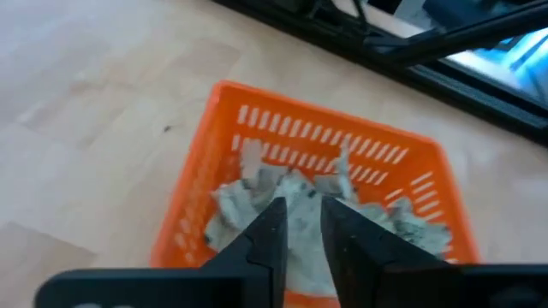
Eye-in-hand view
The gripper's remaining advance to be level with the tray near <214, 162> is 5.8 centimeters.
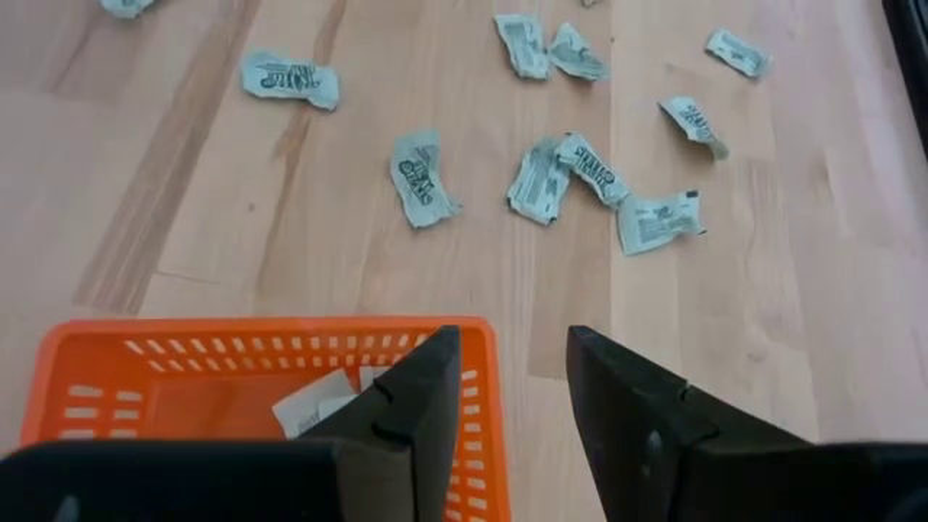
The gripper's remaining advance to be level with the orange tray near <261, 337> is 5.7 centimeters.
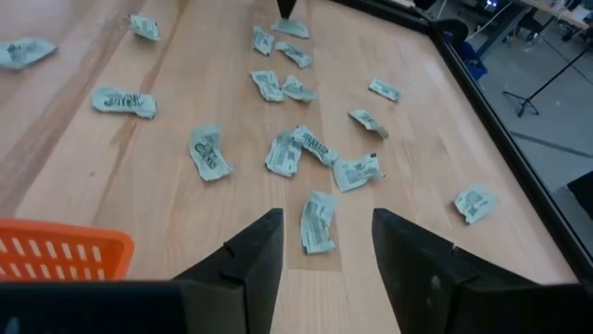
The gripper's remaining advance to be level with the sachet is 13.0 centimeters.
